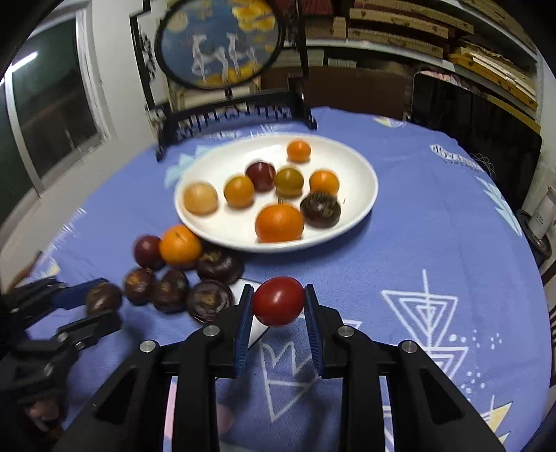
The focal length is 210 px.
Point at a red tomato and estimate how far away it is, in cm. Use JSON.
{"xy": [278, 302], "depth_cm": 10.9}
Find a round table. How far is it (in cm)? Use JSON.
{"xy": [434, 226], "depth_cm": 21.6}
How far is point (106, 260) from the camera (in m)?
0.220
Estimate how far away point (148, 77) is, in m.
0.328
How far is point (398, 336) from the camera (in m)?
0.141
